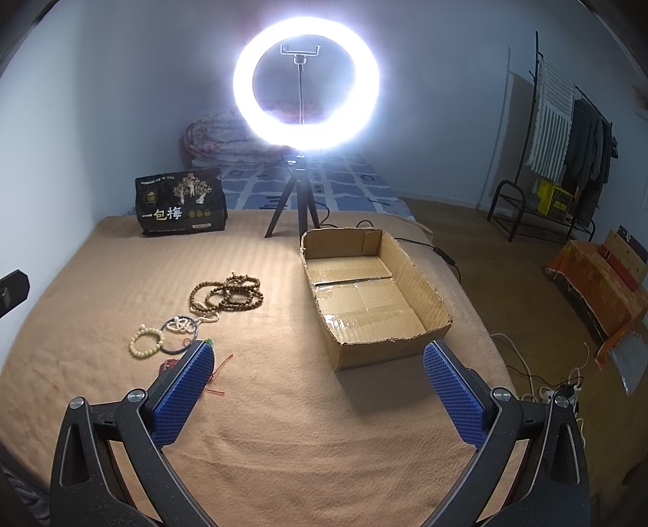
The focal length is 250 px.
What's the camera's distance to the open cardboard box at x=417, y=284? 38.0 cm.
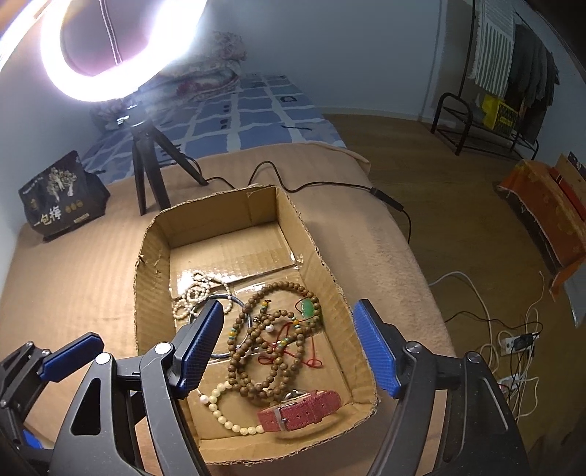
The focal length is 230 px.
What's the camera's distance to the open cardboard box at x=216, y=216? 27.0 cm.
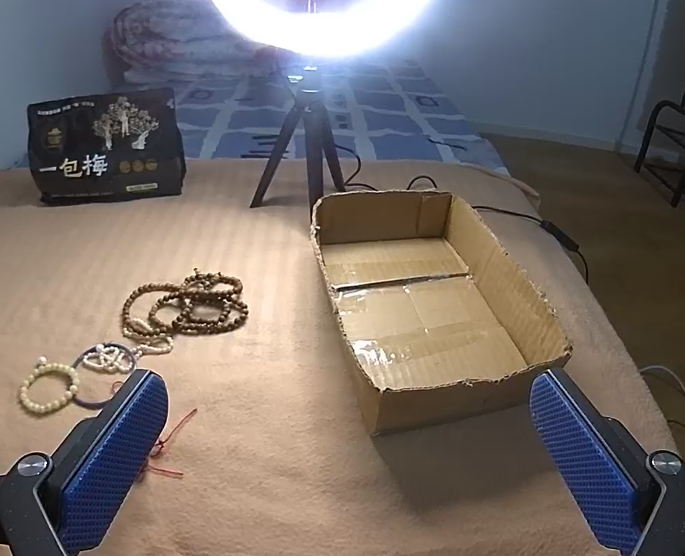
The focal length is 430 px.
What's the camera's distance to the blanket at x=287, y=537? 24.6 cm.
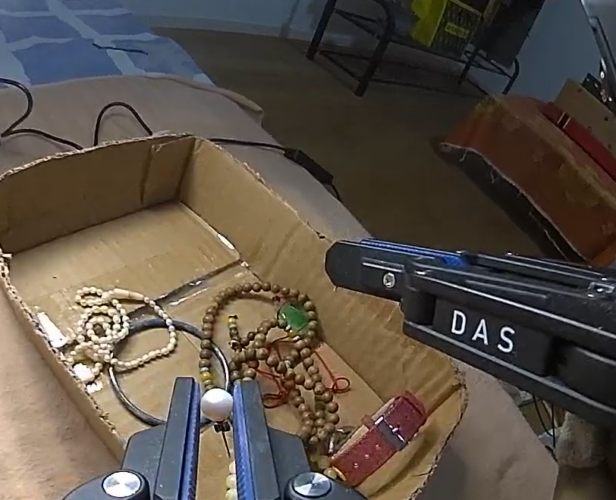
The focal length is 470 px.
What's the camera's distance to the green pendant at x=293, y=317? 30.1 cm.
